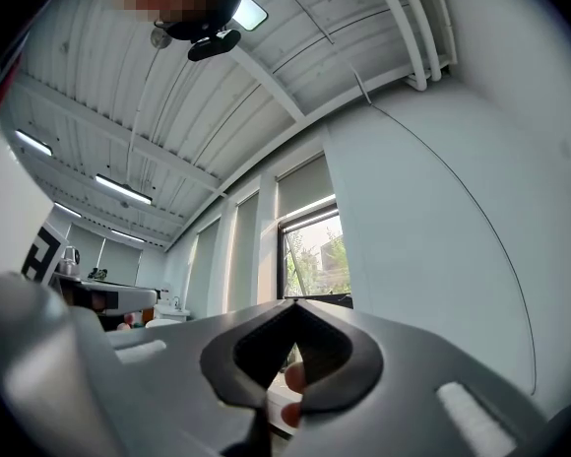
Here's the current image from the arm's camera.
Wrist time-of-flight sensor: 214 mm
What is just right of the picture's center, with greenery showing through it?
window
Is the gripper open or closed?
It looks partly open
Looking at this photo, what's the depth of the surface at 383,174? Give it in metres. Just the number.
0.8
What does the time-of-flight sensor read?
214 mm
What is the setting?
an indoor room with a high ceiling
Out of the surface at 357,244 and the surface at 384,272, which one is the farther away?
surface at 357,244
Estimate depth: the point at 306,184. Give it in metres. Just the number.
1.5
